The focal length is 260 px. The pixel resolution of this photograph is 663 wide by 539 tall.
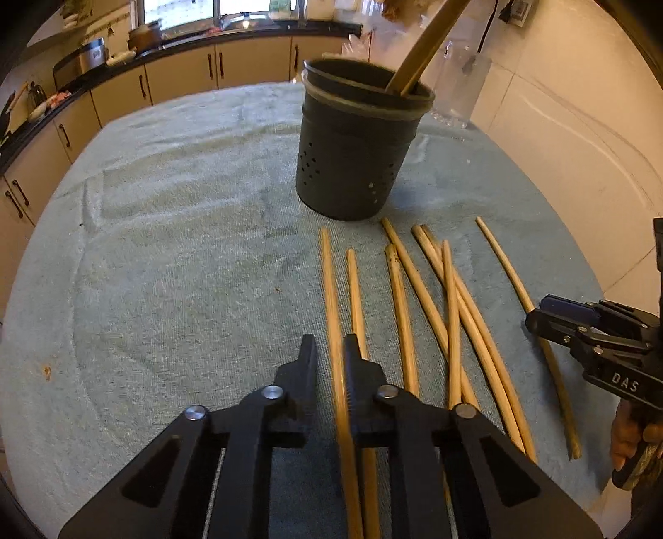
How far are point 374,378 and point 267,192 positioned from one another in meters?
0.155

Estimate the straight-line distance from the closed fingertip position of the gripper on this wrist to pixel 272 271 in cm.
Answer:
5.4

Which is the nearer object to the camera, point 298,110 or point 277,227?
point 277,227

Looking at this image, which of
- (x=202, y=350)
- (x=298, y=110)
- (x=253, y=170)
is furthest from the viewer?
(x=298, y=110)

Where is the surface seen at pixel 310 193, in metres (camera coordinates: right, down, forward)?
(-0.014, -0.058, 0.172)

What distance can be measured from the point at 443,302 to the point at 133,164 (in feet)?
1.058

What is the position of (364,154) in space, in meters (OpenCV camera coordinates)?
(0.020, -0.069, 0.133)

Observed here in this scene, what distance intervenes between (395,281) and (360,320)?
3.5 cm

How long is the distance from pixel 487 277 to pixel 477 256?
2.0 centimetres

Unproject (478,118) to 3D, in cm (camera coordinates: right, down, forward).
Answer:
(37.2, -39.4, 46.8)

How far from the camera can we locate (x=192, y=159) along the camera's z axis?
20.3 cm

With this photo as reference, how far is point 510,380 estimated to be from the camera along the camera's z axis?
0.410 ft

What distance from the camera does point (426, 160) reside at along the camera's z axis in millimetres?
247

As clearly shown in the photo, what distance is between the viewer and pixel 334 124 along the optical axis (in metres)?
0.121

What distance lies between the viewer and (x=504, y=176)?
10.72 inches

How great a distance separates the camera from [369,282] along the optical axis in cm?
15.5

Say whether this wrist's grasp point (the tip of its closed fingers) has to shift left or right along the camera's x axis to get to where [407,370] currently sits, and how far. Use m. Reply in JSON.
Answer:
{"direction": "right", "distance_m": 0.041}

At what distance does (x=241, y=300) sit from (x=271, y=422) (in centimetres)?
8.3

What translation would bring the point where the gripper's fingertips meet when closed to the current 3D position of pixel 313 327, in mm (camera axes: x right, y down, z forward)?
(-9, -7, 4)

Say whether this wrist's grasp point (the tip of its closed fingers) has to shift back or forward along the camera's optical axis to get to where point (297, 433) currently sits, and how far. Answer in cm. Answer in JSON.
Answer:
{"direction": "back", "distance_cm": 6.6}

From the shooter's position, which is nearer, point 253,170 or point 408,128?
point 408,128

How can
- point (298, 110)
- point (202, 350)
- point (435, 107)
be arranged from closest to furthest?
point (202, 350) → point (298, 110) → point (435, 107)

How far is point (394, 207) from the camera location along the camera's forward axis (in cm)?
19.5

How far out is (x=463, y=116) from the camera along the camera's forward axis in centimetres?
32.9

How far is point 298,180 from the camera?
0.583 ft

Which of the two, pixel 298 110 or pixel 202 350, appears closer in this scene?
pixel 202 350

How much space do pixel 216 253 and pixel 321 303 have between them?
0.244 feet
